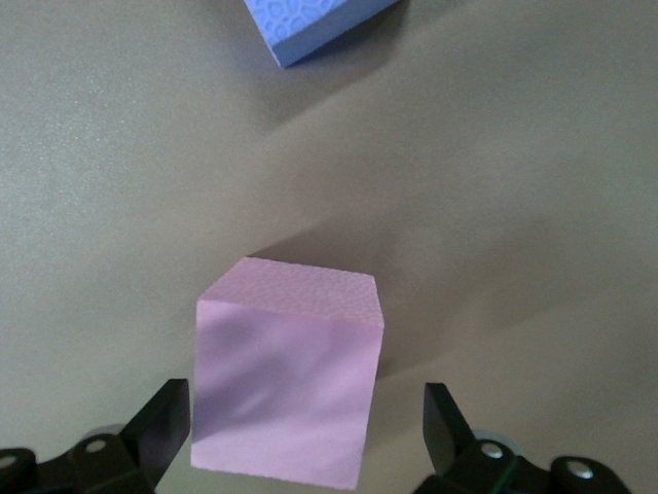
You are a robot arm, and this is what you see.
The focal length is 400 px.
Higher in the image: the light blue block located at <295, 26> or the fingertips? the light blue block located at <295, 26>
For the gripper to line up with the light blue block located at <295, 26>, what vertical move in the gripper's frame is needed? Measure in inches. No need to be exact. up: 5
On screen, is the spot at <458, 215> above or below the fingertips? above
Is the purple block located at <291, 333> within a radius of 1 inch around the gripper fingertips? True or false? false
